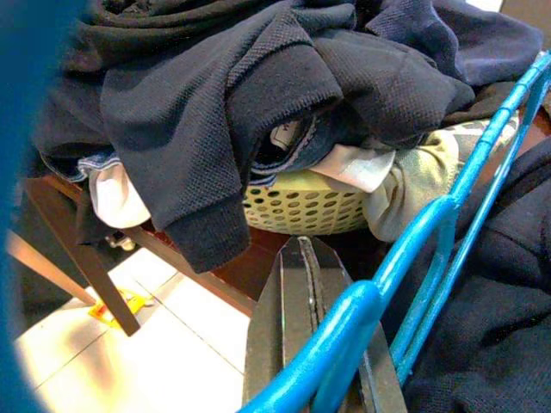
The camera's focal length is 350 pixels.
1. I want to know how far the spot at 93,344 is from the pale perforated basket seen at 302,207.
Straight-line distance, the spot at 93,344 to the pale perforated basket seen at 302,207: 0.975 meters.
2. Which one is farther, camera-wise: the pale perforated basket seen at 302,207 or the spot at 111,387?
From the camera's viewpoint, the farther of the pale perforated basket seen at 302,207 and the spot at 111,387 is the spot at 111,387.
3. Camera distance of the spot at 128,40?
The z-distance from the camera to the spot at 128,40 is 0.157 meters.
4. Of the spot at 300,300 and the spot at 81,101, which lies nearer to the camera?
Depth-wise, of the spot at 300,300 and the spot at 81,101, the nearer is the spot at 300,300.
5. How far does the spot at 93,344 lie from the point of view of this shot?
From where the picture was taken, the spot at 93,344 is about 0.950 meters away.
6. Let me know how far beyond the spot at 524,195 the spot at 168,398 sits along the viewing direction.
The spot at 168,398 is farther from the camera than the spot at 524,195 by 0.622 meters.
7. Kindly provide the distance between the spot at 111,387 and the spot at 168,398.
The 3D distance between the spot at 111,387 and the spot at 168,398 comes to 0.155 meters.
